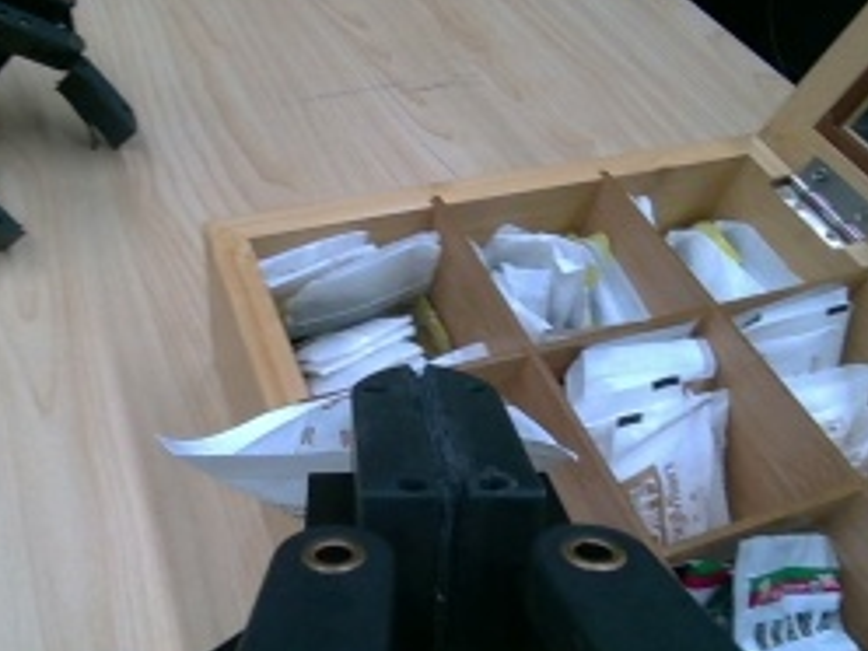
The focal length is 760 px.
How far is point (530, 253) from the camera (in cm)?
27.4
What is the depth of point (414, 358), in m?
0.250
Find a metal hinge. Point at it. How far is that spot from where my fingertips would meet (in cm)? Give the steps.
Where the fingertips would meet: pixel (415, 432), depth ≈ 11.2 cm
Metal hinge: pixel (827, 204), depth ≈ 28.6 cm
Forward = object depth − fingertip depth = 28.6 − 11.2 = 17.4 cm
Right of the fingertips ≈ 17.1 cm
Down from the fingertips ≈ -7.4 cm
Distance = √(forward² + right² + down²) = √(17.4² + 17.1² + (-7.4)²) = 25.5 cm
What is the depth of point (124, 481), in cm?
27.3
